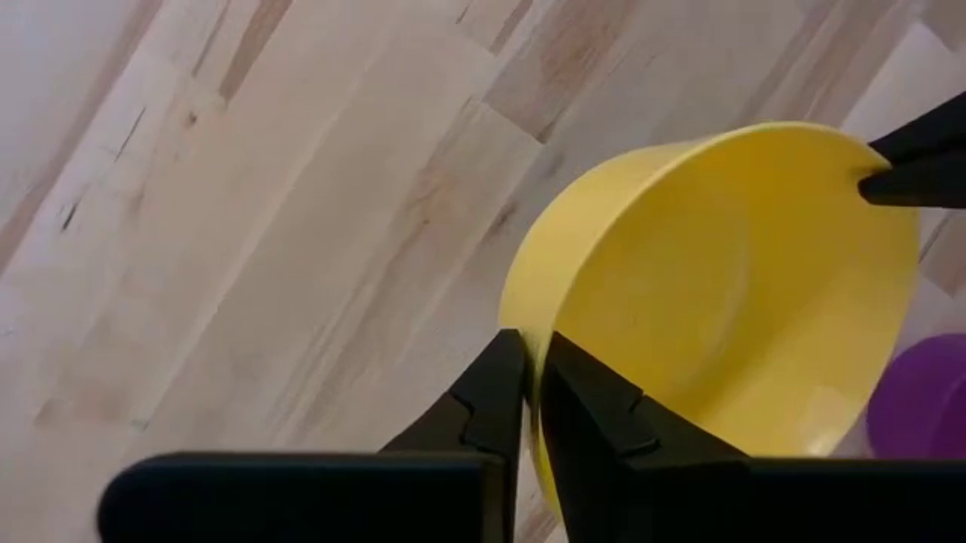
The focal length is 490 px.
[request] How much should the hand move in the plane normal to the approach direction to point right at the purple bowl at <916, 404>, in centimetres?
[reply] Right 23.0 cm, then down 10.4 cm.
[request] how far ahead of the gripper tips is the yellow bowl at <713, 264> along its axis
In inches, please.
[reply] 1.9 in.
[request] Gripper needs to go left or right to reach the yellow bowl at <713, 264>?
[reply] Right.
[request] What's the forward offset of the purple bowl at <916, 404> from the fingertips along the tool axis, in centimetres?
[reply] 13.4 cm.
